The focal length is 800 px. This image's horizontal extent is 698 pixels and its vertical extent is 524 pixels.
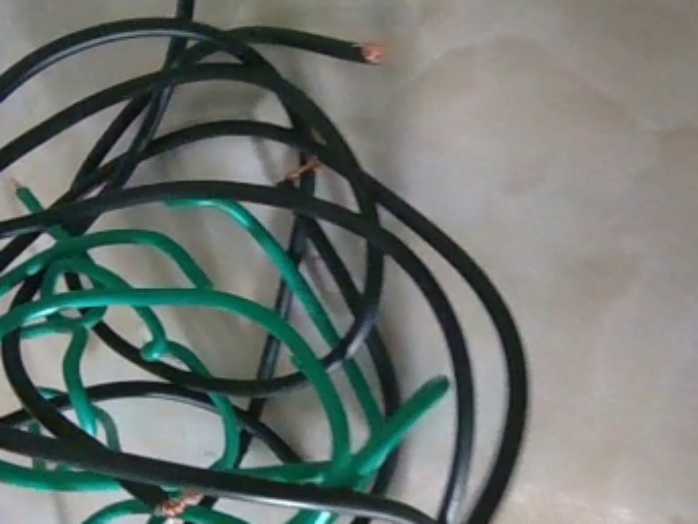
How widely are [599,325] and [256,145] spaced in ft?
0.24

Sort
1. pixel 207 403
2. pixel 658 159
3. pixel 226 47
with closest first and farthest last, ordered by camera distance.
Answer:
1. pixel 658 159
2. pixel 226 47
3. pixel 207 403

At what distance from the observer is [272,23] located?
153 millimetres

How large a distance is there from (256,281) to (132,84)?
45mm

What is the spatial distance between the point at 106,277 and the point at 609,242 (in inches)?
3.71

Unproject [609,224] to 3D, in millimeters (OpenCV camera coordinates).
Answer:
(42, -6, 127)

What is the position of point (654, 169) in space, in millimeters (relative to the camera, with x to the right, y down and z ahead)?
(48, -14, 122)

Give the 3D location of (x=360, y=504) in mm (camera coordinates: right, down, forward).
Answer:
(2, 34, 112)

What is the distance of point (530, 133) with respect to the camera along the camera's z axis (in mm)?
131

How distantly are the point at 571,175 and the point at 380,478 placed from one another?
68mm

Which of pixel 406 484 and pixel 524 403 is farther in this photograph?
pixel 406 484

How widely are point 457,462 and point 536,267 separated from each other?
3.5 centimetres

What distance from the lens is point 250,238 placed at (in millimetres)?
164

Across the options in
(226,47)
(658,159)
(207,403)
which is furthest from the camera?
(207,403)

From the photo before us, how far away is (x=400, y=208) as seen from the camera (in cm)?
13.4

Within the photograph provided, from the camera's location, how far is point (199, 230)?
171mm

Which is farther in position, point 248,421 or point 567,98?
point 248,421

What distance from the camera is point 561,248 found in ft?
0.43

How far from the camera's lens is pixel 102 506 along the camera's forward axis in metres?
0.20

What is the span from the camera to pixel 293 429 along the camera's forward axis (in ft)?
0.55

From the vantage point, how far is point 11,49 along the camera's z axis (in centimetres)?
19.1

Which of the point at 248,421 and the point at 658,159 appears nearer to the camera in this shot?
the point at 658,159

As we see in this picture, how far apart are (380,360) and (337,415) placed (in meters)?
0.02
